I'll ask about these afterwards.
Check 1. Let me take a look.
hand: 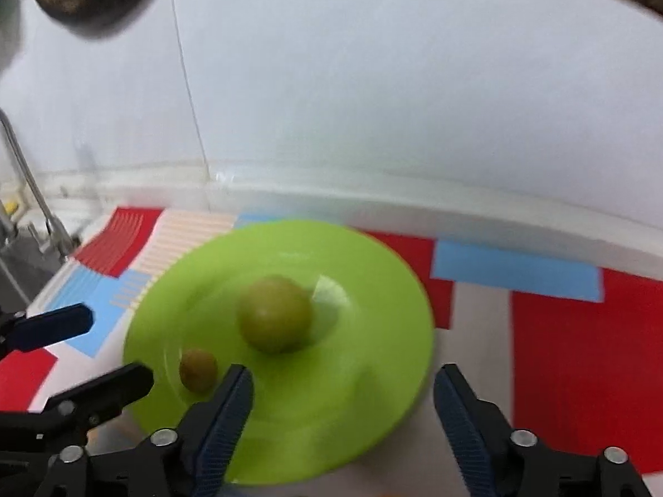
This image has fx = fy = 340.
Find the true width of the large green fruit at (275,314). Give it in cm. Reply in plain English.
5.0 cm wide.
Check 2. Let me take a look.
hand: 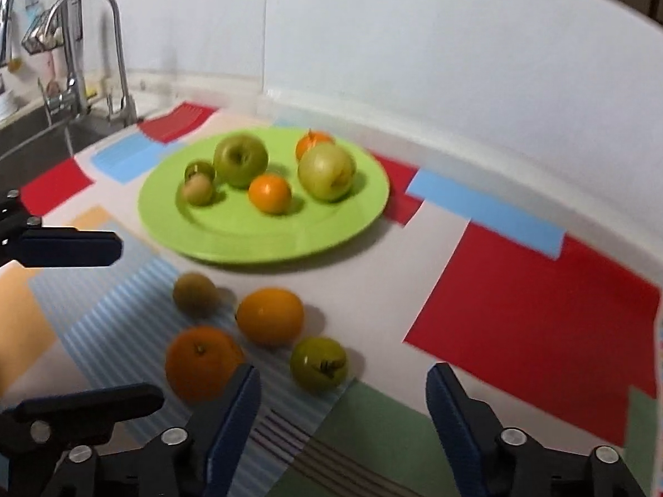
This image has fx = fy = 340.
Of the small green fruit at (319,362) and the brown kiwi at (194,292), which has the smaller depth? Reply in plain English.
I'd say the small green fruit.
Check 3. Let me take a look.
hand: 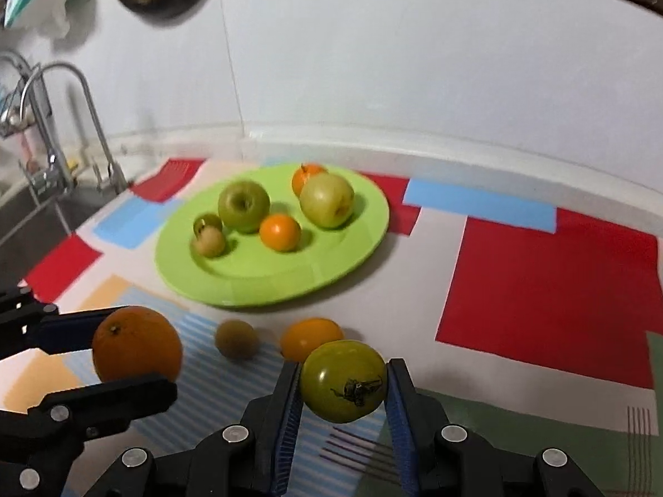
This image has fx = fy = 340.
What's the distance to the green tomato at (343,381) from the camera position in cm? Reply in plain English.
I'd estimate 10.2 cm.
